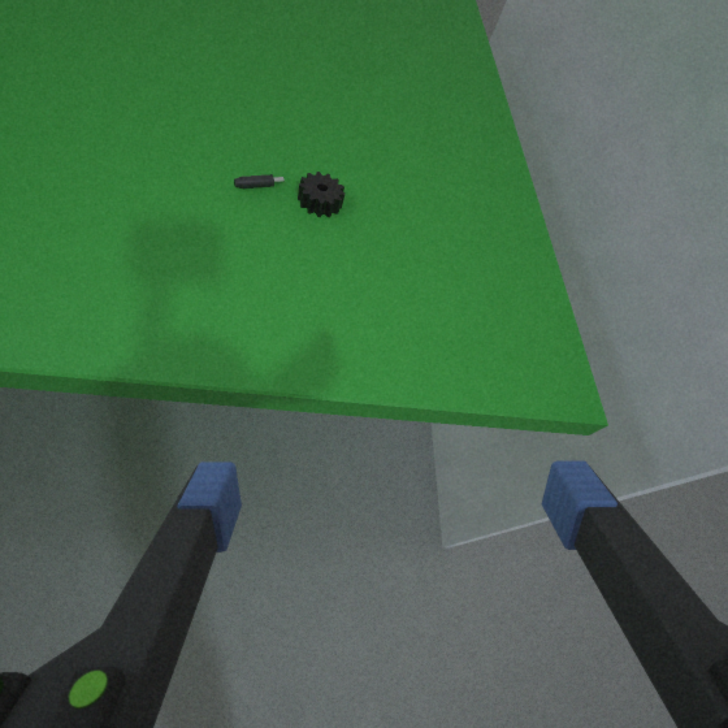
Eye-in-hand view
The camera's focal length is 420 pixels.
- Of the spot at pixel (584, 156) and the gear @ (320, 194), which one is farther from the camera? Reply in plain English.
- I'd go with the spot at pixel (584, 156).
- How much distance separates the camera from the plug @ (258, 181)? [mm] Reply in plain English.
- It's 396 mm away.
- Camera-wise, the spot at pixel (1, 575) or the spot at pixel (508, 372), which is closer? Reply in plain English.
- The spot at pixel (508, 372) is in front.
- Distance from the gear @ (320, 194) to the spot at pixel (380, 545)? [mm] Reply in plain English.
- roughly 915 mm
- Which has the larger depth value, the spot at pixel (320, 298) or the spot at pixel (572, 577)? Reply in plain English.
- Farther: the spot at pixel (572, 577)
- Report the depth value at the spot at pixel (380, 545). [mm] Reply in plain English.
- Roughly 1066 mm.
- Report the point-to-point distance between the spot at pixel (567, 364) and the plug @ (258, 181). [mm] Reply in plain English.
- 334 mm or so.
